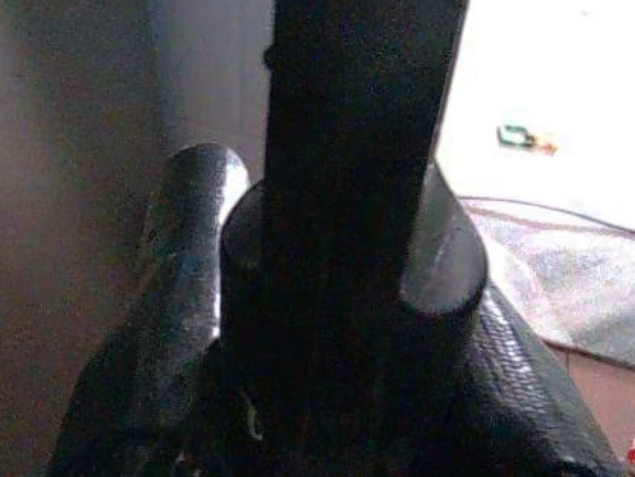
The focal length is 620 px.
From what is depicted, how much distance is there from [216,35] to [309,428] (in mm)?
752

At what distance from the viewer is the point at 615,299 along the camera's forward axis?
1035 mm

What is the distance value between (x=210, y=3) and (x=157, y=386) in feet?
2.413

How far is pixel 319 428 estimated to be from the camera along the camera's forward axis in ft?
0.205

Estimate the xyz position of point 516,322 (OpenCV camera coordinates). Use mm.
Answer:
(23, 10, 75)

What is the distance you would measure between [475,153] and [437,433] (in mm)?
1231

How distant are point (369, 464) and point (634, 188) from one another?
1.296m

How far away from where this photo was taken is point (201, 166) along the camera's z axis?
0.094 metres

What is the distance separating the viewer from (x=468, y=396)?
6.3 centimetres

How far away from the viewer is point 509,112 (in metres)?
1.345

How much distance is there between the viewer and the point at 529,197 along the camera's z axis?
3.853 ft

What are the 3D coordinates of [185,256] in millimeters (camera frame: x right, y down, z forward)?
(-15, 2, 71)

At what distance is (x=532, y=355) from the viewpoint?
0.070 metres

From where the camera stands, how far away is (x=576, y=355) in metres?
0.960

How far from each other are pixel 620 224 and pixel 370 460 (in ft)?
3.961

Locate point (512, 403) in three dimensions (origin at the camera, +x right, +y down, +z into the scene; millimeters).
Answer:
(18, 15, 61)

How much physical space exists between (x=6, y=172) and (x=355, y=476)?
51.9cm

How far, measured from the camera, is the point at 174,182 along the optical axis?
0.301 ft
